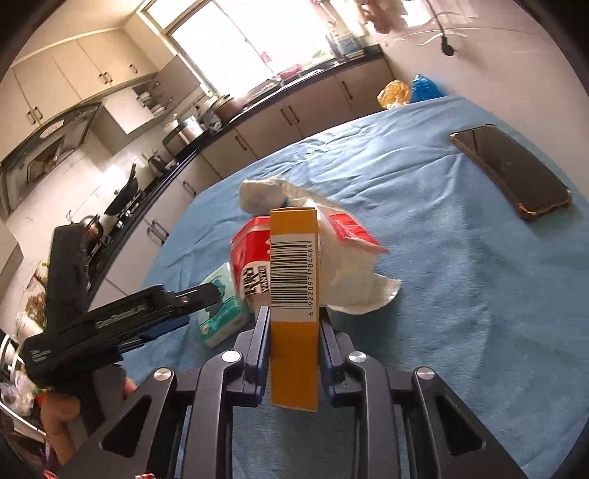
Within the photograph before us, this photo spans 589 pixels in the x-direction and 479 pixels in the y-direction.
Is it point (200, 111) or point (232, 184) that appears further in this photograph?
point (200, 111)

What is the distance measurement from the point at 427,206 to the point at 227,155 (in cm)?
159.4

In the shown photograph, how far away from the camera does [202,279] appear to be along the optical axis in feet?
0.951

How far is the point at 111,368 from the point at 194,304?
83 millimetres

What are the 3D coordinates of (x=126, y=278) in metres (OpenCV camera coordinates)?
(-0.771, 0.111, 0.856)

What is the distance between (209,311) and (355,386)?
0.169m

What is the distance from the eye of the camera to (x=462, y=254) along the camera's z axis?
0.130 meters

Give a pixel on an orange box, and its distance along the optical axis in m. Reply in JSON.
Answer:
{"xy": [293, 354], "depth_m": 0.098}

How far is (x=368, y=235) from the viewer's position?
0.146 metres

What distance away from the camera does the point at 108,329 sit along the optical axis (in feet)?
0.295

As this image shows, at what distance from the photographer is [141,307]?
0.110 meters

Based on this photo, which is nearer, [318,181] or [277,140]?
[318,181]

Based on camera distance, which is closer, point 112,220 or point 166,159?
point 112,220

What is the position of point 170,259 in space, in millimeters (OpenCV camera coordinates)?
(-237, 10, 406)

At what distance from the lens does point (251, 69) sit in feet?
4.655

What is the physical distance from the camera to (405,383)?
6.5cm

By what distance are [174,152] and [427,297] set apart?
1.872 metres

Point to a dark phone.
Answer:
(512, 171)

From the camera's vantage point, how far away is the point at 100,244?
93.4cm
